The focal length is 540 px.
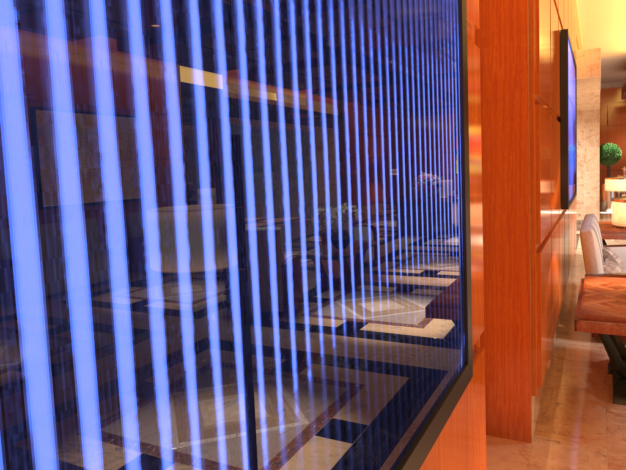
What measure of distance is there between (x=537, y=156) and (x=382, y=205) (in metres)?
2.55

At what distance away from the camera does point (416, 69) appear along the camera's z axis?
2.44 feet

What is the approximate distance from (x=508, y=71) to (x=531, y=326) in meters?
1.37

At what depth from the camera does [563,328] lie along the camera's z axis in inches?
196

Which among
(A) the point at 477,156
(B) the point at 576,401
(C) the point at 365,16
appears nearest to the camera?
(C) the point at 365,16

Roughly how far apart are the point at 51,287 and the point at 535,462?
3093 millimetres

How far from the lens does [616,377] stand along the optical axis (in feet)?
11.7

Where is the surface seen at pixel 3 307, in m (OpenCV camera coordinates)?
(-0.13, 0.04, 0.23)

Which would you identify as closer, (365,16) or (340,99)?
(340,99)

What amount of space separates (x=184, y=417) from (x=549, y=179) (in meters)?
3.51

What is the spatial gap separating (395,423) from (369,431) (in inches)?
3.5

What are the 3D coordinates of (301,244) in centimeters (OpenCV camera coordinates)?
(-1, 3, 46)

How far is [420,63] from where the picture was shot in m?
0.76

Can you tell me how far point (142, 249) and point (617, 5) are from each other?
36.9 feet

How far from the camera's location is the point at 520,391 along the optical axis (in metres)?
2.97

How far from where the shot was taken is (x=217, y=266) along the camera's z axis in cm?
36

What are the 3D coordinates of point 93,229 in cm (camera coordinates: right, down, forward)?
(-11, 1, 27)

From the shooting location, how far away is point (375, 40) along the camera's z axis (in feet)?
1.99

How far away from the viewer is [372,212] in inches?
23.6

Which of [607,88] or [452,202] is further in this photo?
[607,88]

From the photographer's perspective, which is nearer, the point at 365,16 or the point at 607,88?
the point at 365,16

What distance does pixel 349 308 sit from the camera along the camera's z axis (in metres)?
0.55

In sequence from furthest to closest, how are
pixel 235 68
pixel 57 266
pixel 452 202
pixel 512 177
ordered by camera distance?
pixel 512 177, pixel 452 202, pixel 235 68, pixel 57 266
